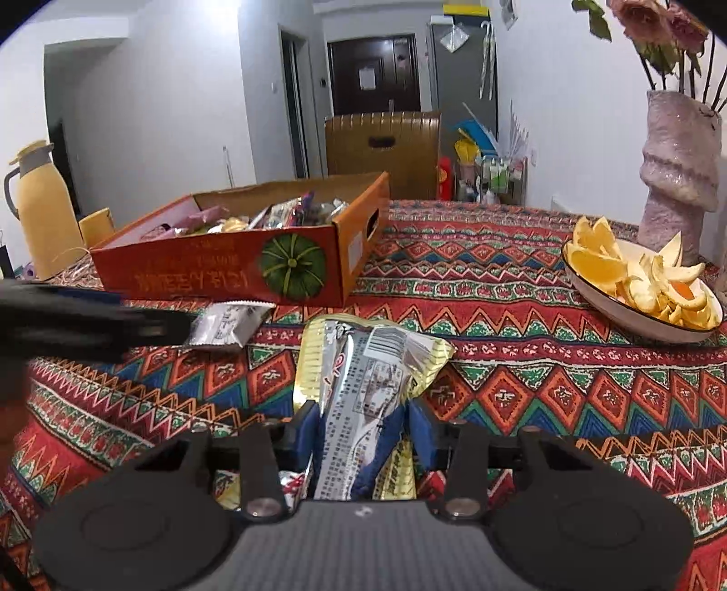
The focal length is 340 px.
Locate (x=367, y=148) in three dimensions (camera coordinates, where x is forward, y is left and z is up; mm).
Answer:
(1010, -5, 595)

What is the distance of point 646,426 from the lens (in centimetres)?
14.0

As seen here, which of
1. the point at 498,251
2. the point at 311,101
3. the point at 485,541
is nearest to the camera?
the point at 485,541

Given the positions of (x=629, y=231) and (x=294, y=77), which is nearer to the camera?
(x=629, y=231)

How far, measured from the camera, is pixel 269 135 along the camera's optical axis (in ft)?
8.652

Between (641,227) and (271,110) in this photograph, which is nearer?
(641,227)

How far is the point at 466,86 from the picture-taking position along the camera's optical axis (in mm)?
2148

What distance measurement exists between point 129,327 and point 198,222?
0.342 metres

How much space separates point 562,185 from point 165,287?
1.324 meters

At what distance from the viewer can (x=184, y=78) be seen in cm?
202.1

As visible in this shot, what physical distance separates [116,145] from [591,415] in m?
4.140

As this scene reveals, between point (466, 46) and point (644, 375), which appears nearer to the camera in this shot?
point (644, 375)

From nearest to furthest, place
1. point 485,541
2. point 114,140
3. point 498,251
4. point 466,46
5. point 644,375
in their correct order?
1. point 485,541
2. point 644,375
3. point 498,251
4. point 466,46
5. point 114,140

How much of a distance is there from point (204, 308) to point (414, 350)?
0.731ft

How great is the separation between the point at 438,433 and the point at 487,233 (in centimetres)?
34.3

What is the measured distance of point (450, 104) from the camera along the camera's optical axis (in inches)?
89.98

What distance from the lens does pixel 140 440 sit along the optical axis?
0.547 ft

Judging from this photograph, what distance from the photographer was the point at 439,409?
177mm

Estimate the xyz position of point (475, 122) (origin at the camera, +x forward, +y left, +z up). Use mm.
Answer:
(2016, -791, 1488)

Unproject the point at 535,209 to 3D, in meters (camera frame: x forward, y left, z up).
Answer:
(0.486, -0.281, 0.198)

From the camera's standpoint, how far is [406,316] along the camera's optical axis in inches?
10.00

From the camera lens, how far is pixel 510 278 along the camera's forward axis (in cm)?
28.7

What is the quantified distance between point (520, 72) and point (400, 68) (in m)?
2.913
